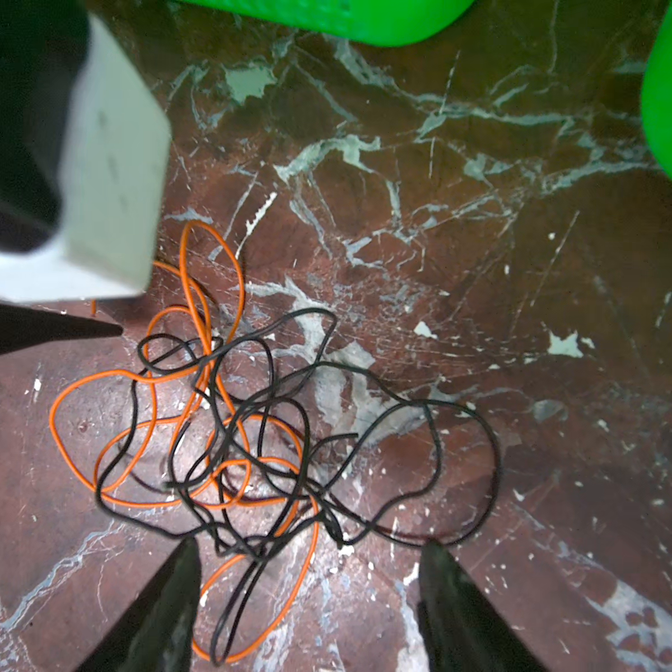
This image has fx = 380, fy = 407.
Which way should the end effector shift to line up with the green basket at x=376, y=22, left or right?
right
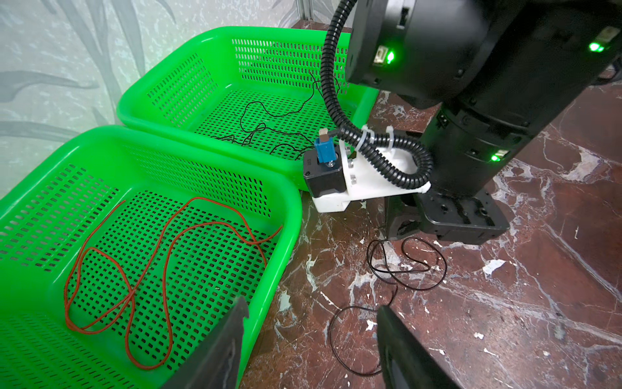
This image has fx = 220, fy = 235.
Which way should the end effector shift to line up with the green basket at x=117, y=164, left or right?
left
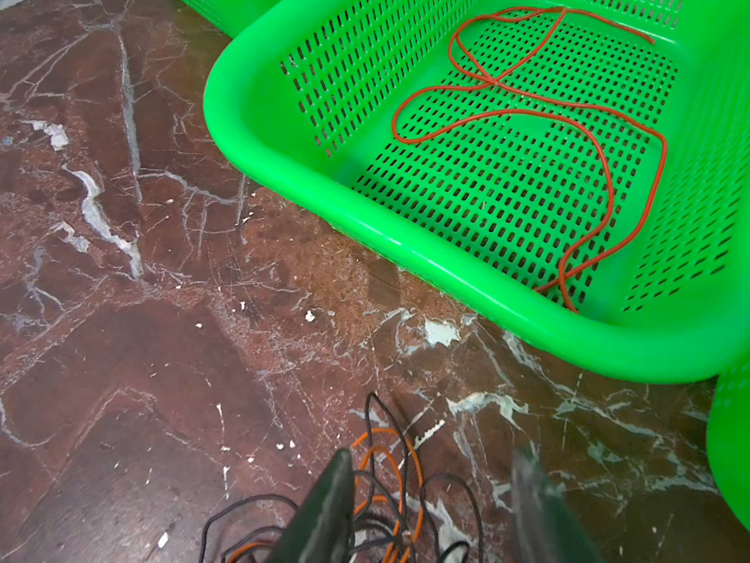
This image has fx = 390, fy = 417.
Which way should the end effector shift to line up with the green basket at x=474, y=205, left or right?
right
